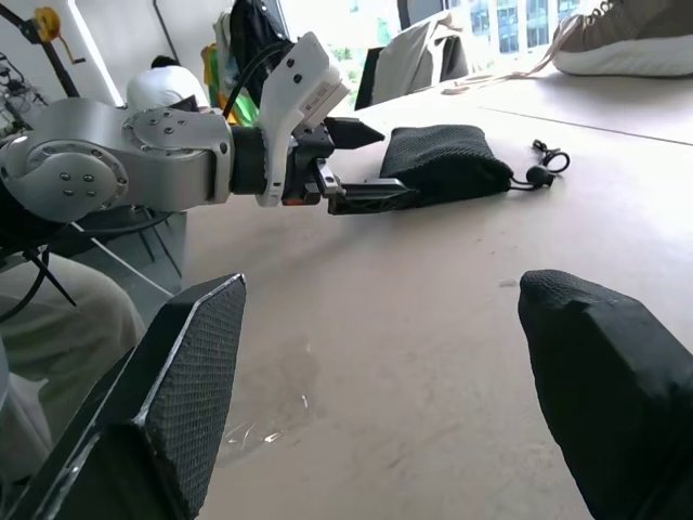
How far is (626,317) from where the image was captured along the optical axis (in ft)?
0.223

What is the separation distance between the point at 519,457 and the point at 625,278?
0.388 feet

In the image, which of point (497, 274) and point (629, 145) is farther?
point (629, 145)

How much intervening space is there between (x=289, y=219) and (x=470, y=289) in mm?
203

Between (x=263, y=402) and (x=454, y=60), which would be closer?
(x=263, y=402)

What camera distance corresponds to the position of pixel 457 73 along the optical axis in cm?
100.5

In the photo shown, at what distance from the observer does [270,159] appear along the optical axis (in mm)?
296

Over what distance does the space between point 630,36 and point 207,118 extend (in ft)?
1.628

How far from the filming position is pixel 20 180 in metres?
0.248

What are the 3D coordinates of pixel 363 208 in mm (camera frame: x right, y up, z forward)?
(17, 40, 335)

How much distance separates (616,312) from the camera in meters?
0.069

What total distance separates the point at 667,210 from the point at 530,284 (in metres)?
0.225

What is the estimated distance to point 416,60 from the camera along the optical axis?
0.931 metres

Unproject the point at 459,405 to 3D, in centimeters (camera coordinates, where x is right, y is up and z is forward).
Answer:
(4.9, -6.0, 17.6)

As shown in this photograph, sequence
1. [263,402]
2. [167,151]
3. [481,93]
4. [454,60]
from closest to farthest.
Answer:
[263,402] < [167,151] < [481,93] < [454,60]

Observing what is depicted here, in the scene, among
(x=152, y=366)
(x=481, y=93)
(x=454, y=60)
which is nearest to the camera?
(x=152, y=366)

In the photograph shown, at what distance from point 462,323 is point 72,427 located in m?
0.189

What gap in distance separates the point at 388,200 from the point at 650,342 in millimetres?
277

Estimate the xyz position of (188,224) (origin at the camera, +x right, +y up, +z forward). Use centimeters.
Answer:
(-17.1, 3.9, 48.0)

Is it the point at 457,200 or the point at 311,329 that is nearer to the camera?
the point at 311,329

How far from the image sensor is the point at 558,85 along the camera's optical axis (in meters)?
0.551

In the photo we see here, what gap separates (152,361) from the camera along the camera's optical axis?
0.206 ft

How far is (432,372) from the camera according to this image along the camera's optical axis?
19.5cm
